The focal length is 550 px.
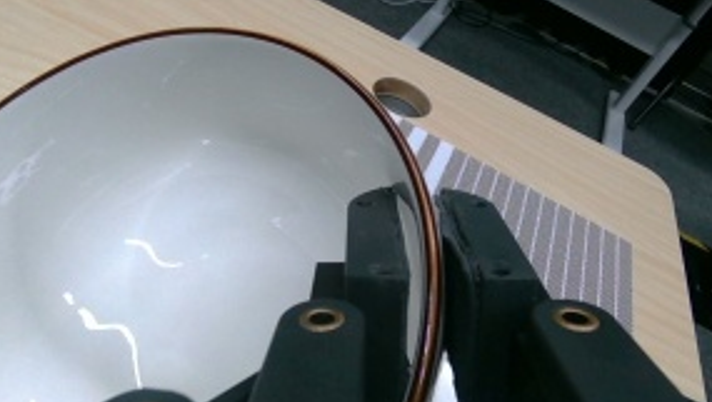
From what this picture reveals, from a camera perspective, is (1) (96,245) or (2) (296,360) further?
(1) (96,245)

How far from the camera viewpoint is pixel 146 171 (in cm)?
12.9

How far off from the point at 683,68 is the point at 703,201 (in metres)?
0.504

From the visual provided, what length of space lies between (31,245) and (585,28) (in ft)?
7.857

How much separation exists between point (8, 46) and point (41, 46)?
17 millimetres

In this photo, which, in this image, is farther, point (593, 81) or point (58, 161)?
point (593, 81)

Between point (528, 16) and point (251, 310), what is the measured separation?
2.334 meters

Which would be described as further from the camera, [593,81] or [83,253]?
[593,81]

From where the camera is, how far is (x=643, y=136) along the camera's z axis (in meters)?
2.006

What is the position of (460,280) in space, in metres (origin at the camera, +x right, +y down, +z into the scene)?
(0.015, 0.011, 0.076)

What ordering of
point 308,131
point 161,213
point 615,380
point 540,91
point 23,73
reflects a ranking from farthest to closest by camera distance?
1. point 540,91
2. point 23,73
3. point 161,213
4. point 308,131
5. point 615,380

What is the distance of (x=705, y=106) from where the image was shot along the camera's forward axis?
2234 mm

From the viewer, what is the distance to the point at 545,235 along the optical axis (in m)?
0.377

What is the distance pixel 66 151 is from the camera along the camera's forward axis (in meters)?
0.114

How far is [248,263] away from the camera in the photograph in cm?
14.7

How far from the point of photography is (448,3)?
200.0cm

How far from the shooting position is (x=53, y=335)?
0.122 meters

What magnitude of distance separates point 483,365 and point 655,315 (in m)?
0.344

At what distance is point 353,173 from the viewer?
4.64 inches

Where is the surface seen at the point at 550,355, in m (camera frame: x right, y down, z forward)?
(0.022, 0.018, 0.061)

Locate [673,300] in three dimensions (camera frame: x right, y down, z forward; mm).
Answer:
(224, 70, 376)

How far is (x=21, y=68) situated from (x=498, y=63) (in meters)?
1.868

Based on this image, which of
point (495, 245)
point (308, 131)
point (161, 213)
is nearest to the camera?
point (495, 245)
